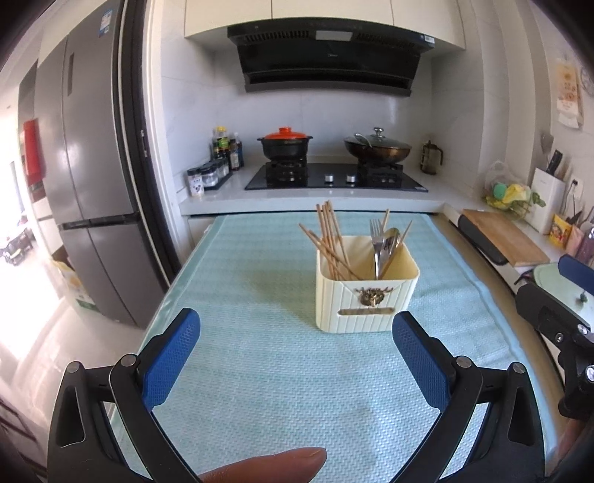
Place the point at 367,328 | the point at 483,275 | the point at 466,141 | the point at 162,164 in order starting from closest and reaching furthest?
1. the point at 367,328
2. the point at 483,275
3. the point at 162,164
4. the point at 466,141

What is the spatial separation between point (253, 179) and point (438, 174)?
100.1 centimetres

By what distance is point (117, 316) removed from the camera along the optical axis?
115.6 cm

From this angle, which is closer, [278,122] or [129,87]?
[129,87]

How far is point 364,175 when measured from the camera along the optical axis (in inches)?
38.68

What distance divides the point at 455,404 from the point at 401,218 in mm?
780

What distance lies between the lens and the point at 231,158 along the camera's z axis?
1139 millimetres

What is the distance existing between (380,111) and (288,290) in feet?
3.753

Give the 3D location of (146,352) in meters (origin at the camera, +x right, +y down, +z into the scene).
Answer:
(-0.058, 0.042, 0.067)

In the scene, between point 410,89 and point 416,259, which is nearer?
point 416,259

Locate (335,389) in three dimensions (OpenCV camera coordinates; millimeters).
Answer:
(57, 218, 287)

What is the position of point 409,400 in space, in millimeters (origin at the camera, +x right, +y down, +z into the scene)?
(169, 236, 252)

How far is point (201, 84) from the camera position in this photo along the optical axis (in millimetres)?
860

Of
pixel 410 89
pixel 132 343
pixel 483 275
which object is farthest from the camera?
pixel 132 343

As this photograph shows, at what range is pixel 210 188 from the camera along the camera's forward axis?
896 millimetres

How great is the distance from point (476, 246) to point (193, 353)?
0.792 m

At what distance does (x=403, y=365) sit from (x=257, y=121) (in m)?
1.273

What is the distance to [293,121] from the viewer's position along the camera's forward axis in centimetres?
114.9

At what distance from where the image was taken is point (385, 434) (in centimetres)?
21.2

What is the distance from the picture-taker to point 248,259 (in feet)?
1.902

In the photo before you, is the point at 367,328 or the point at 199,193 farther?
the point at 199,193

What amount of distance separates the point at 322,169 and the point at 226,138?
1.741 ft

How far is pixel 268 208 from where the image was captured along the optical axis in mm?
791
